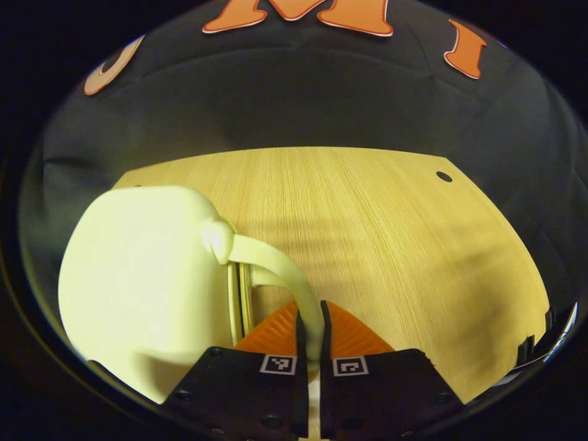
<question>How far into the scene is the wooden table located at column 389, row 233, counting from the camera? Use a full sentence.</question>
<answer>Looking through the camera, the wooden table located at column 389, row 233 is about 28.1 centimeters away.</answer>
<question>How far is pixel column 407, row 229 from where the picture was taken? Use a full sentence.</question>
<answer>The camera is separated from pixel column 407, row 229 by 28.6 centimeters.</answer>
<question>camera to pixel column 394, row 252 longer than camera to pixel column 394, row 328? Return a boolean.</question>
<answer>true</answer>
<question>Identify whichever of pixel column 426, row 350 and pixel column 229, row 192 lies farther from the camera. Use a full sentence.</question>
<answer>Between pixel column 229, row 192 and pixel column 426, row 350, the one that lies farther from the camera is pixel column 229, row 192.</answer>
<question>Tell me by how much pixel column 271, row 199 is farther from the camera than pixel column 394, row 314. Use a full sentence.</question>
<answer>Pixel column 271, row 199 is more remote from the camera than pixel column 394, row 314 by 12.2 centimeters.</answer>
